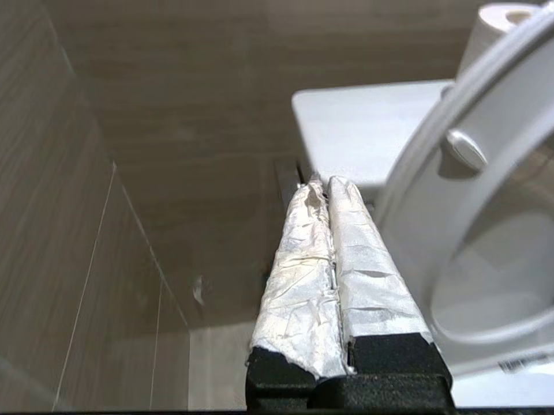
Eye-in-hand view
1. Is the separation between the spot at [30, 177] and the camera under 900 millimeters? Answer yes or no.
yes
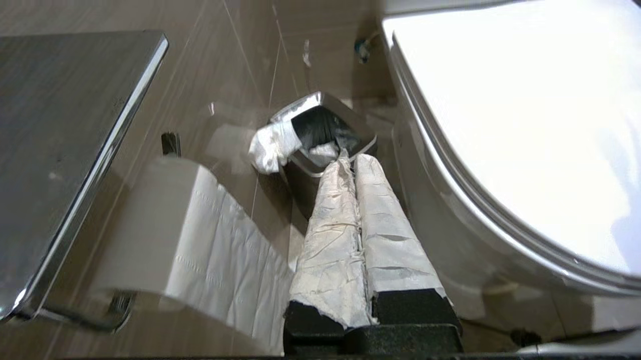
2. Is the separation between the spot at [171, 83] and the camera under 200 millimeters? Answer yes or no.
no
